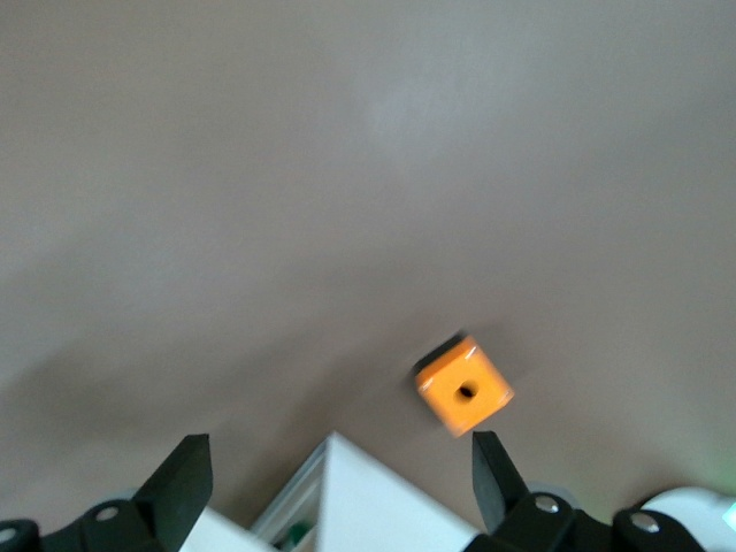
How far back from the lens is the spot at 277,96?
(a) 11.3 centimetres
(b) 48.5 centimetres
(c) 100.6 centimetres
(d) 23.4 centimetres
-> b
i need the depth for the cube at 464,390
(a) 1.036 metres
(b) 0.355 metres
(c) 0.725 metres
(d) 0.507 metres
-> d
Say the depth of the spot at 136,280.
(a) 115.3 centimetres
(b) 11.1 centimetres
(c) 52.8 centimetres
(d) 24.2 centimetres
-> c
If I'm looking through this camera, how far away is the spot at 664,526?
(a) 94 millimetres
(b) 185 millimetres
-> a
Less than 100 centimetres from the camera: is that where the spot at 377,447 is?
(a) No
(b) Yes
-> b
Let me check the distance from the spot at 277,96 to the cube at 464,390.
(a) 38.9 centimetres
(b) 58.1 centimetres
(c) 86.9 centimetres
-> a
